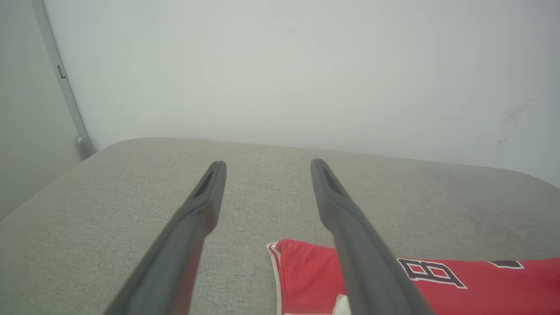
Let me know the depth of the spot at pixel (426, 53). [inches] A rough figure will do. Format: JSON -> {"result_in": 22}
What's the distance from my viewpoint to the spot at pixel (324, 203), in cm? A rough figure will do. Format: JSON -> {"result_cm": 8}
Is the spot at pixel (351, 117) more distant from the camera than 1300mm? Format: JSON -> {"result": false}
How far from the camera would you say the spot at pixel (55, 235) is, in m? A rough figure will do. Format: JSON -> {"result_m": 0.26}
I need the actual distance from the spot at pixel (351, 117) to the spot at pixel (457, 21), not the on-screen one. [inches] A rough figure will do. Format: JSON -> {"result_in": 14}
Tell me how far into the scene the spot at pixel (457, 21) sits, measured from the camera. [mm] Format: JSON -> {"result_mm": 530}
